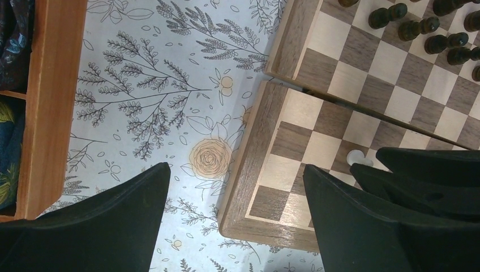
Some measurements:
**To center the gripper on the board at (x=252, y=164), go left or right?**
From what I can see, right.

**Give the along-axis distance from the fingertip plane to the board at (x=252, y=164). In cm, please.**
About 3.6 centimetres, forward only.

